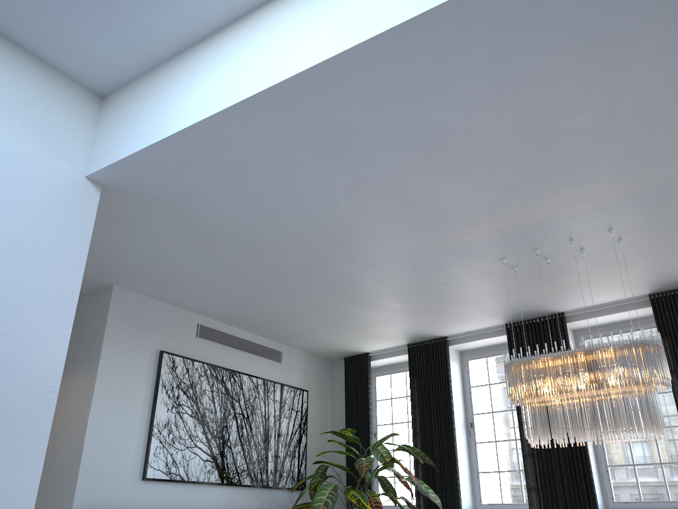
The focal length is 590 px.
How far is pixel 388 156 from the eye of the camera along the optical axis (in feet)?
12.7

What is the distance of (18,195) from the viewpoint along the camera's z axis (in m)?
3.69

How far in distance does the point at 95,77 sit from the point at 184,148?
40.8 inches

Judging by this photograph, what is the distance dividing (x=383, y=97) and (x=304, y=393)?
5672 millimetres

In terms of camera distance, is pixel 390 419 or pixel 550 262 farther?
pixel 390 419

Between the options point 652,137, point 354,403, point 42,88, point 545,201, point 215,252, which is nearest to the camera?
point 652,137

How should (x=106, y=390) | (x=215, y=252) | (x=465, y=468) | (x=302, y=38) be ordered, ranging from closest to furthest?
(x=302, y=38) < (x=215, y=252) < (x=106, y=390) < (x=465, y=468)

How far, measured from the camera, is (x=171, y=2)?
3.62 meters

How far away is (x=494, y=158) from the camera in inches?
153

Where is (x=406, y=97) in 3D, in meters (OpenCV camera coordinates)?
(0.38, -0.76, 3.34)

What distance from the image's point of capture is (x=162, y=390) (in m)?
6.14

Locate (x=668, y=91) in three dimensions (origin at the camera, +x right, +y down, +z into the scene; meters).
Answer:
(1.85, -0.78, 3.29)

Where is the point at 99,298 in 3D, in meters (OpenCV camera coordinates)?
(-2.47, 0.70, 6.06)

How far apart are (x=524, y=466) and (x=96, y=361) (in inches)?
183

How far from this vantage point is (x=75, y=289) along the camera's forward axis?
3.85 meters

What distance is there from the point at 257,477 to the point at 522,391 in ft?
11.8

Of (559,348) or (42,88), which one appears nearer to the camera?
(42,88)

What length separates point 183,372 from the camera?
6431 mm

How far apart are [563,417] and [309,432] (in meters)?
4.28

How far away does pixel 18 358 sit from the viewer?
11.3 ft

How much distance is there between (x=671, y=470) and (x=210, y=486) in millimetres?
4796

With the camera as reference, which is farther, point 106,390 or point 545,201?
point 106,390

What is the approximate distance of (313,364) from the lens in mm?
8495
